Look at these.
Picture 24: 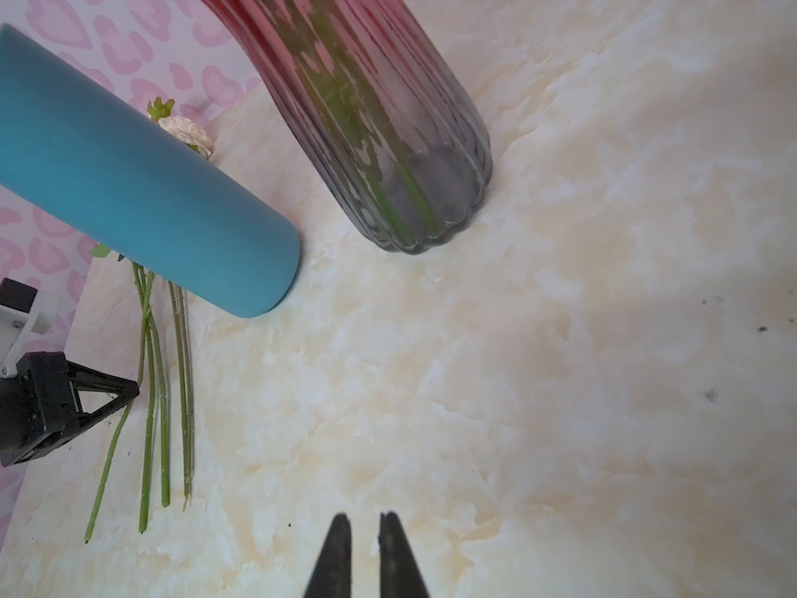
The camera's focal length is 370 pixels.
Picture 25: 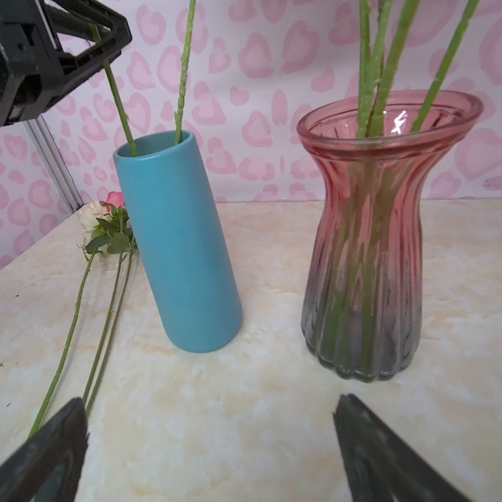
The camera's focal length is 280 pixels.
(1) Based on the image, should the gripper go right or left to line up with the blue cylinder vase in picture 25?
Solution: Left
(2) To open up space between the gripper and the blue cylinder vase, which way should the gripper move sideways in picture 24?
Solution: Right
